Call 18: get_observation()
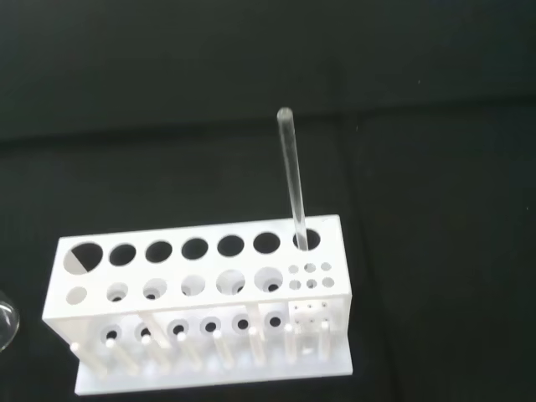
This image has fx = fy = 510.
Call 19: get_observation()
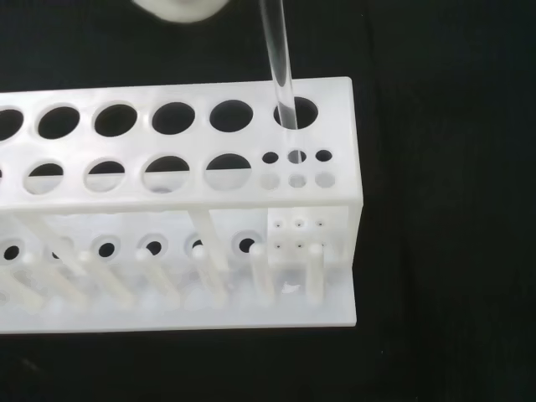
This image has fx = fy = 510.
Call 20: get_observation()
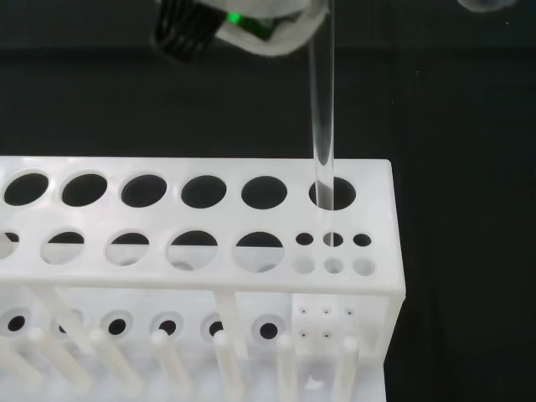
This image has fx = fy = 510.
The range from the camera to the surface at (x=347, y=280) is 207 mm.
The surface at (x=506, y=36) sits 439 mm from the camera.
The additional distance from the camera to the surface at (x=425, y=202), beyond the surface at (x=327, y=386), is 76 mm.
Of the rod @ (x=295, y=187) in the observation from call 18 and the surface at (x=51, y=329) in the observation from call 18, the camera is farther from the surface at (x=51, y=329) in the observation from call 18.
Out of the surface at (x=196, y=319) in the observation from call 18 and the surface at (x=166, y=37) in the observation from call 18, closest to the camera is the surface at (x=196, y=319) in the observation from call 18.
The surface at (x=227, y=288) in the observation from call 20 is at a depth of 210 mm.
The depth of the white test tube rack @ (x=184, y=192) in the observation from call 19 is 228 mm.
